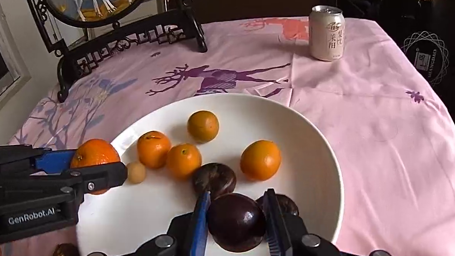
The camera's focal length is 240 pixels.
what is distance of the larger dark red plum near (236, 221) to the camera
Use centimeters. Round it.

10

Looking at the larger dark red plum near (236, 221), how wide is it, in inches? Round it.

1

